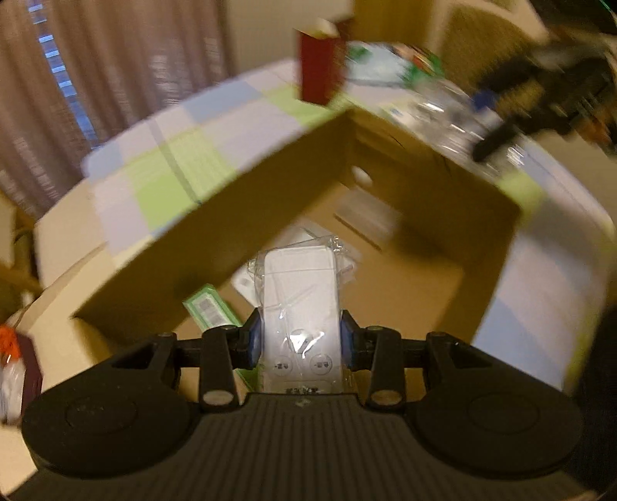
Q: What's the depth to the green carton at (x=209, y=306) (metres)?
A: 0.231 m
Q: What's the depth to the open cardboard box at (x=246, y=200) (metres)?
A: 0.245 m
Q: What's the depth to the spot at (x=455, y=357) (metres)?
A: 0.081 m
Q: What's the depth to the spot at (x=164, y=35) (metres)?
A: 0.927 m
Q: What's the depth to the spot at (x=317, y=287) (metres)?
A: 0.140 m
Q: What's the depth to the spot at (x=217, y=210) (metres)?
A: 0.223 m
